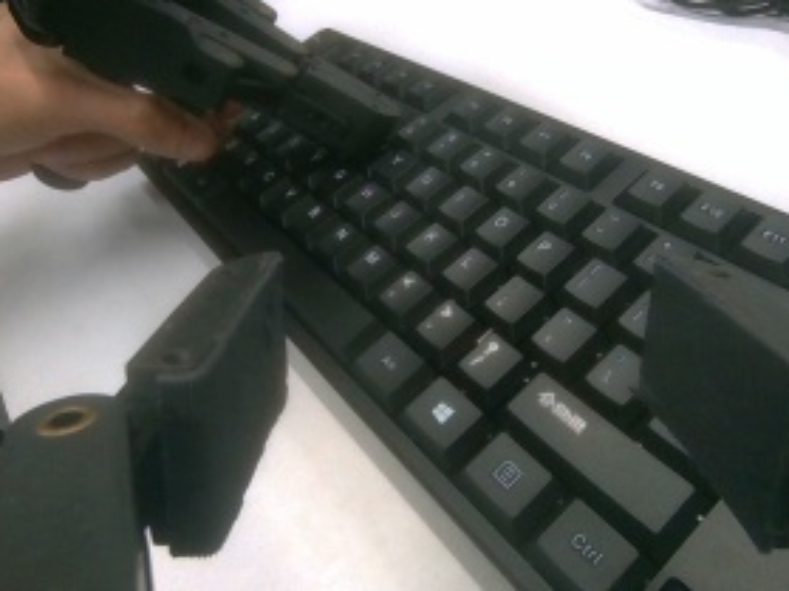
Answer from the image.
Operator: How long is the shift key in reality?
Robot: ~44 millimetres
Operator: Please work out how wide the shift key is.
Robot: ~15 millimetres
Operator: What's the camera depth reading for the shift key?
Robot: ~139 millimetres
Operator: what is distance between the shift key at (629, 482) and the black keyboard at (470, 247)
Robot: ~89 millimetres
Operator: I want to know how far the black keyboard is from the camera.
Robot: ~204 millimetres
